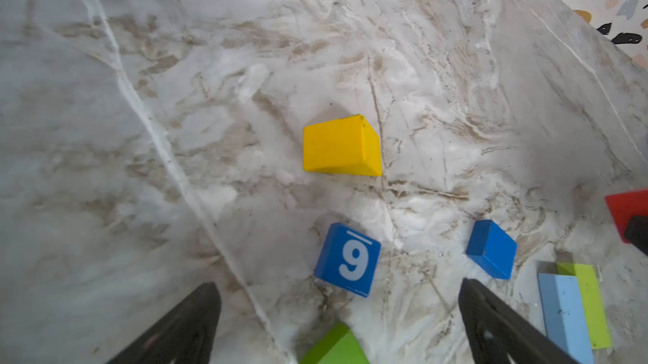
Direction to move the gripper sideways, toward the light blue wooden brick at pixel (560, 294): right.
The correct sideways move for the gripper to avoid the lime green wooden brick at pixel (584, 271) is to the left.
